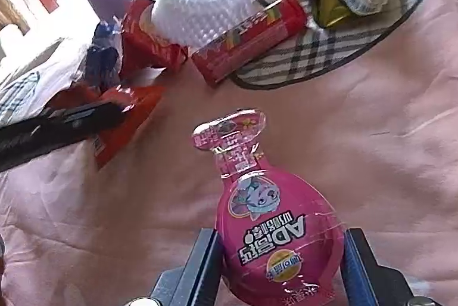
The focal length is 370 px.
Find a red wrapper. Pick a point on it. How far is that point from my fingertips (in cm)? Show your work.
Where the fingertips would meet: pixel (281, 244), depth ≈ 12.9 cm
Red wrapper: pixel (282, 20), depth ≈ 25.6 cm
Ahead = object depth - fingertip depth = 25.6 - 12.9 = 12.7 cm
Right of the fingertips ≈ 0.2 cm
Down from the fingertips ≈ -12.5 cm
Total distance = √(ahead² + right² + down²) = √(12.7² + 0.2² + (-12.5)²) = 17.8 cm
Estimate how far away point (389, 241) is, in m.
0.136
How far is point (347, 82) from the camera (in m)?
0.210
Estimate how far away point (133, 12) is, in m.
0.287
